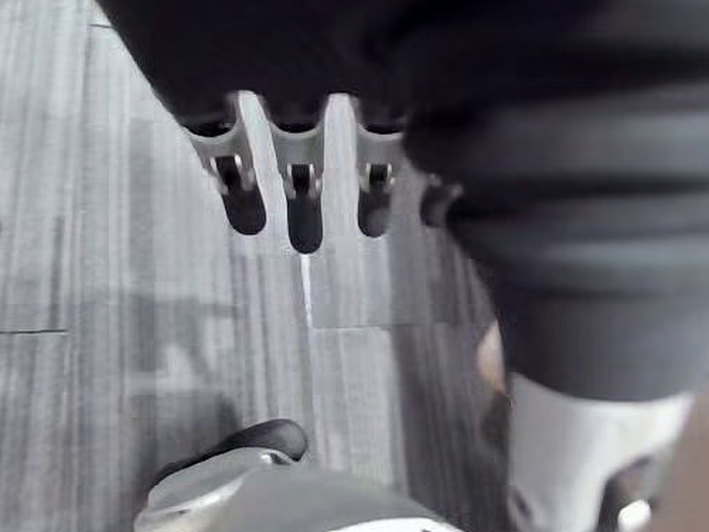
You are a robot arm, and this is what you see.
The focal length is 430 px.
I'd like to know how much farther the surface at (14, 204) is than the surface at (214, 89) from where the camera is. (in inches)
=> About 17.1in.
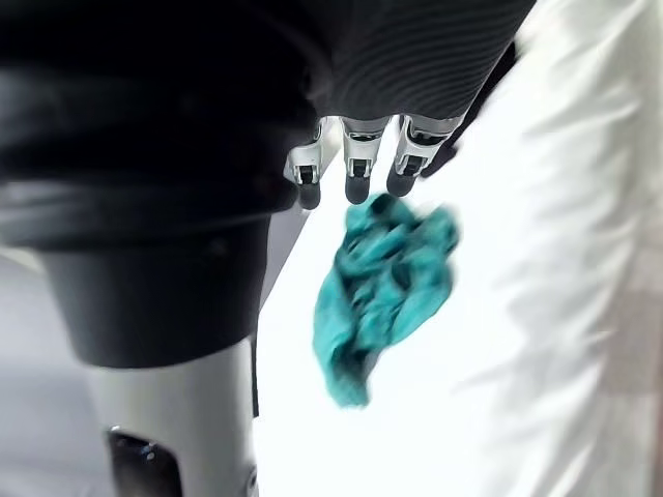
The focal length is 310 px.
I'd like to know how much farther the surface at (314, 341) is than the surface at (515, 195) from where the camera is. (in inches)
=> About 3.7in.
